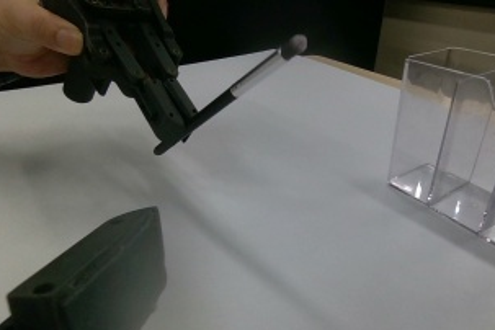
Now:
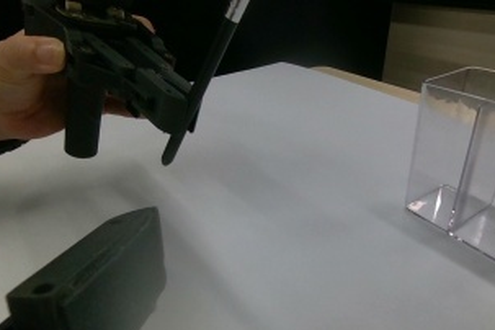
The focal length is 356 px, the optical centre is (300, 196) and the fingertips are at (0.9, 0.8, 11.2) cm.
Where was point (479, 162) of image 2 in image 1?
[457, 136]
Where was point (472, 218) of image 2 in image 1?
[451, 193]
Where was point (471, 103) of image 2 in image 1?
[449, 80]
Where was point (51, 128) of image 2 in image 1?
[51, 69]
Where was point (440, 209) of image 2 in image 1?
[421, 186]
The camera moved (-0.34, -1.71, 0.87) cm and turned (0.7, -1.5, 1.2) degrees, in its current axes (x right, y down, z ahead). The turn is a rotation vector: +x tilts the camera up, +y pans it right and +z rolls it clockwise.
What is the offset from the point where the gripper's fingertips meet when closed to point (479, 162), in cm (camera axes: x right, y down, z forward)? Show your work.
Same point in image 1: (457, 136)
Lens distortion: small
With the camera's turn undone = (457, 136) rotated by (-0.7, 1.5, -1.2) degrees = (467, 136)
Disparity in y = 136 - 162 = -26 px
Pixels from centre = 136 - 196 = -60 px
Depth = (focal length * move down - pixels from centre * move ahead) / disparity = (356 * (-1.71) - (-60) * 0.87) / (-26) = (-608.76 - (-52.2)) / (-26) = -556.56 / (-26) = 21.4 cm
Right of the camera = (x - centre x) * depth / focal length = (479 - 300) * 21.4 / 356 = 10.8 cm
Down from the camera = (y - centre y) * depth / focal length = (162 - 196) * 21.4 / 356 = -2.0 cm
From the fingertips = (right, down, depth) - fingertips = (10.8, -2.0, 21.4) - (0.9, 0.8, 11.2) = (9.9, -2.8, 10.2) cm
Between the fingers? no
